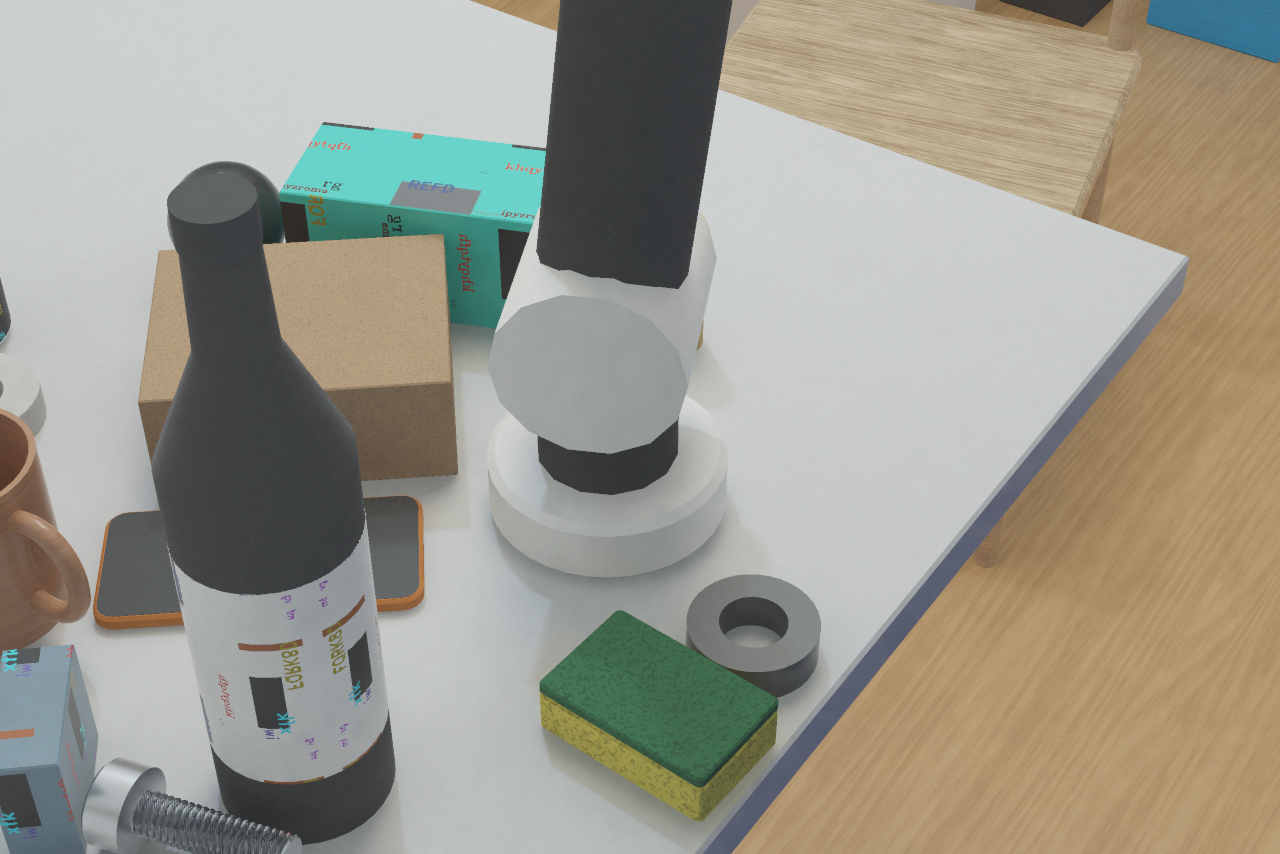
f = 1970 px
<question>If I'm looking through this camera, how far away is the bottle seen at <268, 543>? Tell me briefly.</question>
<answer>About 71.6cm from the camera.</answer>
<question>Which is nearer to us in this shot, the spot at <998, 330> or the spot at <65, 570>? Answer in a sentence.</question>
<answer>It's the spot at <65, 570>.</answer>
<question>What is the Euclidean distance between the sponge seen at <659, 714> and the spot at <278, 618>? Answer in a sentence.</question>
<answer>The distance is about 18.5cm.</answer>
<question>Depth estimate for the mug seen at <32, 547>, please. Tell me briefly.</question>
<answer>89.1cm, roughly.</answer>
